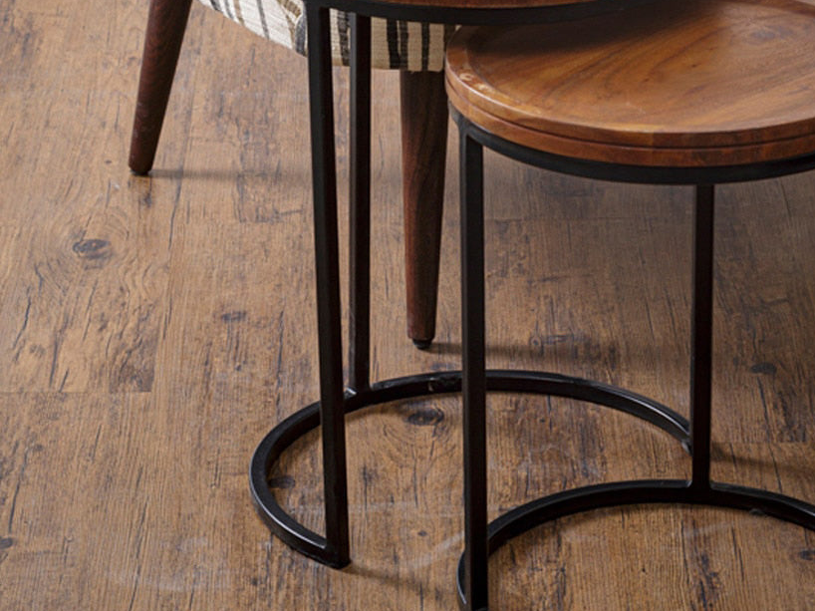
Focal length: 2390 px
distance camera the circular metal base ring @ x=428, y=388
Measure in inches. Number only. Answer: 89.5
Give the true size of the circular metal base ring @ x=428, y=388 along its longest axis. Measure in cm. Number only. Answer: 39.5
